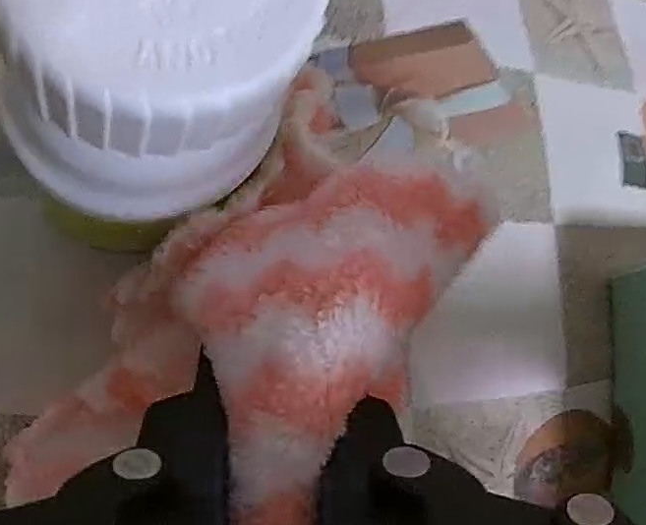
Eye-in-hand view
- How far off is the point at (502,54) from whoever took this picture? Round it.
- 0.22 m
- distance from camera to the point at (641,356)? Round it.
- 0.20 m
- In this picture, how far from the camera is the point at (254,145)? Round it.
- 0.10 m
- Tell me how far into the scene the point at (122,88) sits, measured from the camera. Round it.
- 0.07 m
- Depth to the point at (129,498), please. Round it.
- 0.07 m
